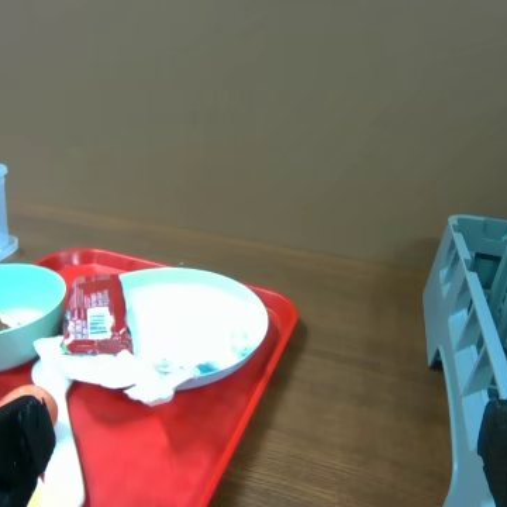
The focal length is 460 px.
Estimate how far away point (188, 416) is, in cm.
34.2
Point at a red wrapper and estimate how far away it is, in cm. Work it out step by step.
Location: (96, 331)
Edges: (65, 314), (124, 314)
Span in pixels = 124 − 65 = 59 px
True span ≈ 4.7 cm
Distance from the camera = focal length × true span ÷ span in pixels = 460 × 4.7 ÷ 59 = 36.6 cm
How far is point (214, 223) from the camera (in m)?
0.662
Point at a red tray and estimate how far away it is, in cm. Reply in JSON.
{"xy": [157, 451], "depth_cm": 31.1}
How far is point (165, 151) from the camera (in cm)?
63.6
